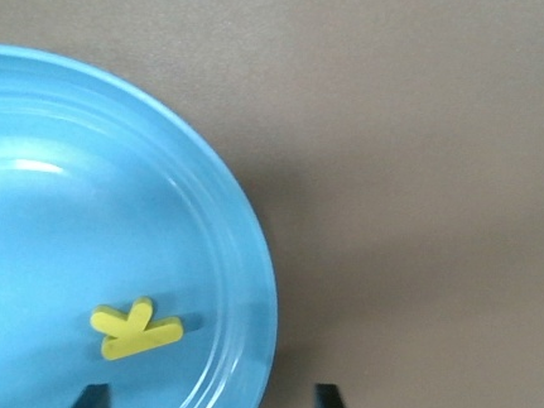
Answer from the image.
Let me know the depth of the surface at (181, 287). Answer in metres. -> 0.195m
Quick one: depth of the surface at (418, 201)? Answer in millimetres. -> 220mm
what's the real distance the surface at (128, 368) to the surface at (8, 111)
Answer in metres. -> 0.109m
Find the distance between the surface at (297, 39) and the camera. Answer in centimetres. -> 19.7cm
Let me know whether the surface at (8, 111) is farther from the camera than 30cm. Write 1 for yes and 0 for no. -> 0
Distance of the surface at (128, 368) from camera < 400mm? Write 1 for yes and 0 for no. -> 1
